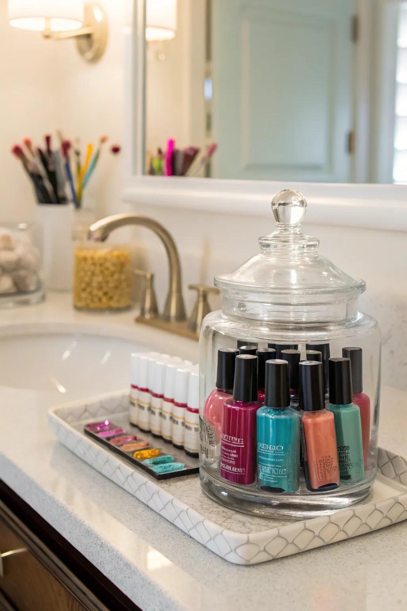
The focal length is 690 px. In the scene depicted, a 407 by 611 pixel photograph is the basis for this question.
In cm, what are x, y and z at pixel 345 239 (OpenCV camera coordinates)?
(22, -10, 104)

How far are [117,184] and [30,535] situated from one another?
1076 millimetres

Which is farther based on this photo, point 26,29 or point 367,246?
point 26,29

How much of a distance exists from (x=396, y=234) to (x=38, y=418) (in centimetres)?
54

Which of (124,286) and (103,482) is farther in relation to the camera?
(124,286)

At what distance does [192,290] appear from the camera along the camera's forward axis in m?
1.40

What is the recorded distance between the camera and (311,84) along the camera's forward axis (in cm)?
106

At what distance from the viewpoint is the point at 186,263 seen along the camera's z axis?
1.42m

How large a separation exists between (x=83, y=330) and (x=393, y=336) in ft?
2.06

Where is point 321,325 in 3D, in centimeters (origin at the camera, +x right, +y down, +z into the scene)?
(11, 2, 62)

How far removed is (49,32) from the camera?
163cm

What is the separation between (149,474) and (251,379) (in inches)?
6.6

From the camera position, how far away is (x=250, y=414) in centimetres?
58

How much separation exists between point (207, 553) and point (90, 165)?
1.29m

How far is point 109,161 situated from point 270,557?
4.22ft

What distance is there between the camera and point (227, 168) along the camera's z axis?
4.12ft

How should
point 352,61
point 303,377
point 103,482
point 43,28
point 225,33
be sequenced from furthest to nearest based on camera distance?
point 43,28
point 225,33
point 352,61
point 103,482
point 303,377

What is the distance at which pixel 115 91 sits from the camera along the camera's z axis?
5.35ft

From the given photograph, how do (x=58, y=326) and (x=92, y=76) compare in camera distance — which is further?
(x=92, y=76)

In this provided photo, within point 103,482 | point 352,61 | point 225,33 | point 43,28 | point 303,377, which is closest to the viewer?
point 303,377

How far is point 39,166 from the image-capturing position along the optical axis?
171 cm

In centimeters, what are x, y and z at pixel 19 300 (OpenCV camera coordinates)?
(-40, -1, 150)

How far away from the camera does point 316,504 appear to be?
58 centimetres
